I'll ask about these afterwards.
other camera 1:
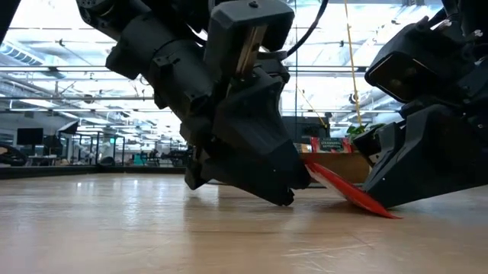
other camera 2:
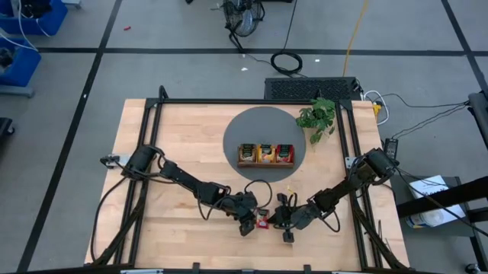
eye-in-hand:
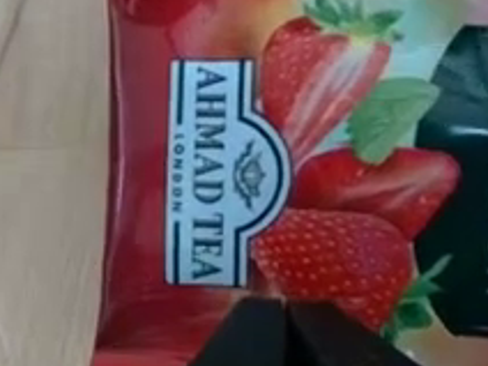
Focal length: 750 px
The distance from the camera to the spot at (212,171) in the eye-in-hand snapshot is 108mm.
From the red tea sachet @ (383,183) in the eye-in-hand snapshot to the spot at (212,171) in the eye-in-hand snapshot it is 24mm.
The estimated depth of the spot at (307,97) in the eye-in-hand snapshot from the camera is 105mm.
